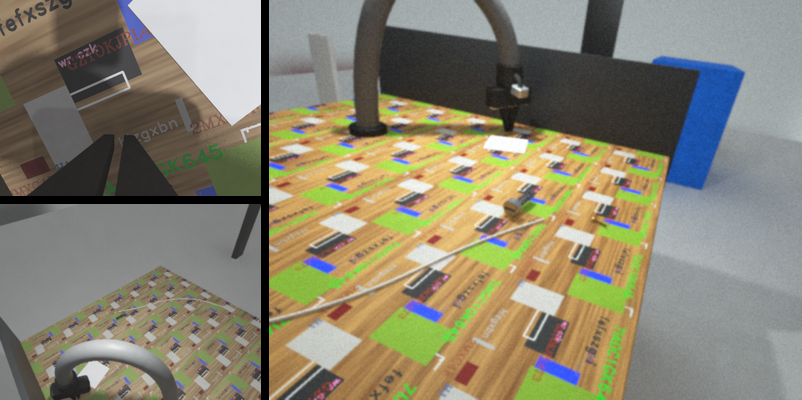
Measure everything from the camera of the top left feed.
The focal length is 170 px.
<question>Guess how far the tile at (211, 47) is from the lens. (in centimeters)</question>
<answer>10.6</answer>
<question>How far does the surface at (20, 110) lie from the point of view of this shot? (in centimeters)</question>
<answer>12.6</answer>
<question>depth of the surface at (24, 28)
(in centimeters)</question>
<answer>11.5</answer>
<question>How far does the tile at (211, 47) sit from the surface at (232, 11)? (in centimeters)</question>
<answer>2.4</answer>
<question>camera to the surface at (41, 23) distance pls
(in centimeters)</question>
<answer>11.4</answer>
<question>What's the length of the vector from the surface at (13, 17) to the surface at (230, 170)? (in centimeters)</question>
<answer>18.7</answer>
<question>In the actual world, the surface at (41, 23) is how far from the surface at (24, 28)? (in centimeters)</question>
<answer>1.3</answer>
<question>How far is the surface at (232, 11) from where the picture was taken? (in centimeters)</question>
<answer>10.2</answer>
